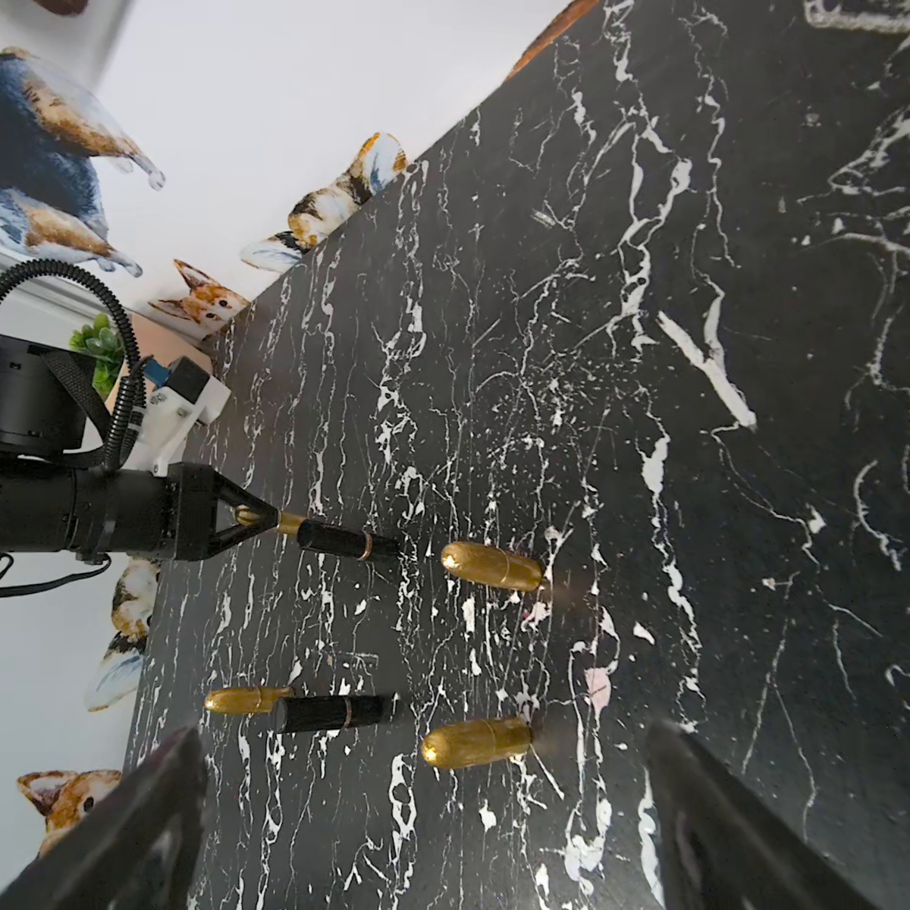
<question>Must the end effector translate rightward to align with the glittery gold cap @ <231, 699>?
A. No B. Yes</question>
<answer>A.</answer>
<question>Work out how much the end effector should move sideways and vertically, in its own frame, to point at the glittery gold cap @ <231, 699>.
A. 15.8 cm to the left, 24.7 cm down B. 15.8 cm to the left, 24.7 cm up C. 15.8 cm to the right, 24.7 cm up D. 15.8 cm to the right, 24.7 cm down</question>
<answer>A.</answer>
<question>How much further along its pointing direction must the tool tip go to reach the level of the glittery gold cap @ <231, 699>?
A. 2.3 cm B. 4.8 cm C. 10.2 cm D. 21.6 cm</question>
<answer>D.</answer>
